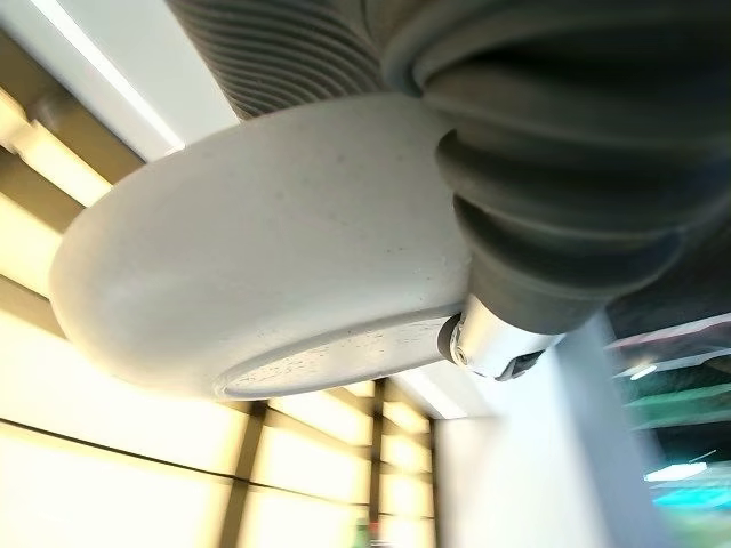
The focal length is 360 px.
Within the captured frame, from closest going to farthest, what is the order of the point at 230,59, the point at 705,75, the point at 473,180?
the point at 705,75 → the point at 473,180 → the point at 230,59

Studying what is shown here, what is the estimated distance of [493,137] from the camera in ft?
0.217

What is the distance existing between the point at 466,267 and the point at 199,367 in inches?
3.57

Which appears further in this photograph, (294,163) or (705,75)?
(294,163)

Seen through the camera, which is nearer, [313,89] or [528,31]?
[528,31]

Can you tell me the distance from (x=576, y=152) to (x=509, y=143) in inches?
0.43

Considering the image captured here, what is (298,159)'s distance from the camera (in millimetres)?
84

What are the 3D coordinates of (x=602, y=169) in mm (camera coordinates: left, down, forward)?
(-39, -22, 61)

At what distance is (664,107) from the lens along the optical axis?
52mm

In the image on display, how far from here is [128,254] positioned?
103 mm

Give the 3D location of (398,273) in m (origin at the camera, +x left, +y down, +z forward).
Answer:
(-0.007, -0.006, 0.096)

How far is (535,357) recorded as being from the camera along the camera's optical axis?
13.7cm

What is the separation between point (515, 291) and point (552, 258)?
0.056 ft

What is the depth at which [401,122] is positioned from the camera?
0.082 meters

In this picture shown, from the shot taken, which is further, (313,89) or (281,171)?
(313,89)

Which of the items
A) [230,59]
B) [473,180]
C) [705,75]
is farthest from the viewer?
[230,59]

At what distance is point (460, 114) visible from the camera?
0.066 meters

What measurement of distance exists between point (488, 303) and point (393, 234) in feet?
0.112

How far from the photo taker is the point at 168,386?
128 mm

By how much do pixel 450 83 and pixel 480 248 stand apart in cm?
3.5

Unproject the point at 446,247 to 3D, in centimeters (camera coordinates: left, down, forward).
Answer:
(-1.9, -1.3, 9.4)

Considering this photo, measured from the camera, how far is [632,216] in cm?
6.2

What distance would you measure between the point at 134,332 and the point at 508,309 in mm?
114
